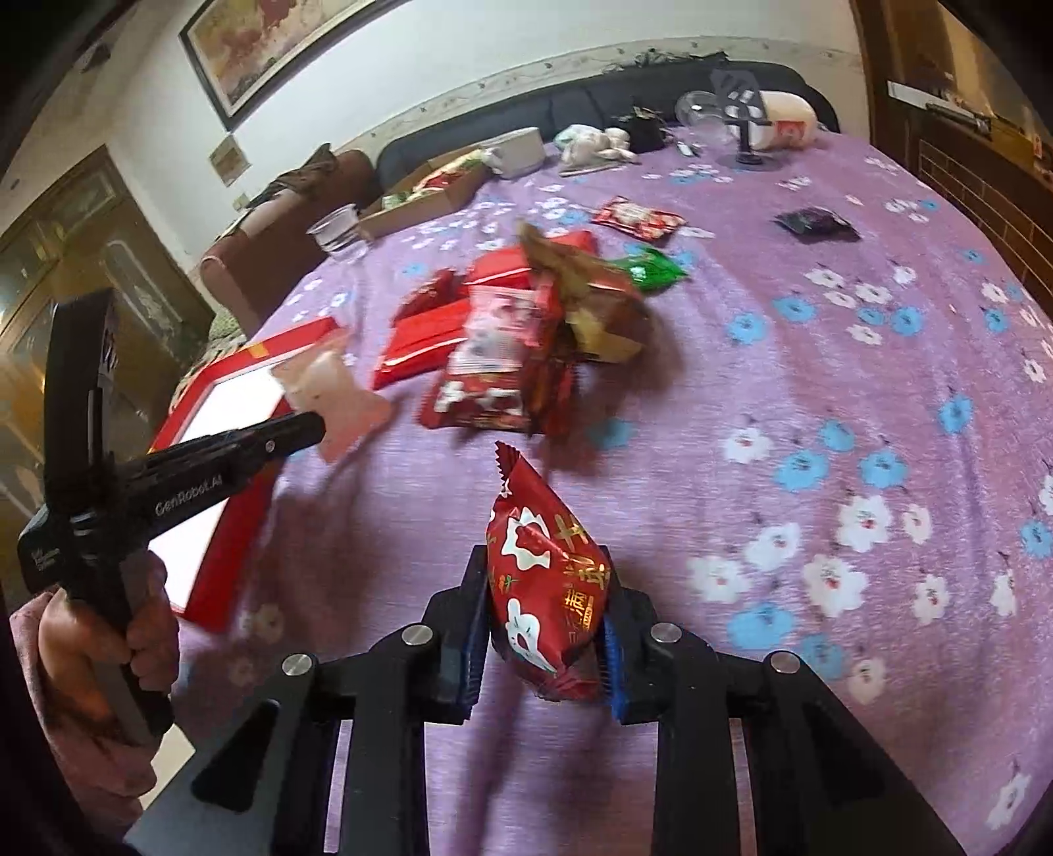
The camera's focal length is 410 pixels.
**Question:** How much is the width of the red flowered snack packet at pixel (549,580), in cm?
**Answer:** approximately 3.1 cm

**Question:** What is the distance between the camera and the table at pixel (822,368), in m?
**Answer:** approximately 0.154 m

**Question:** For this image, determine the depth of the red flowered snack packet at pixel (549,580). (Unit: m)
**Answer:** approximately 0.089 m

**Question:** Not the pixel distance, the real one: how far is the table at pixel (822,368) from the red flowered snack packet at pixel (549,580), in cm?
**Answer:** approximately 16.3 cm

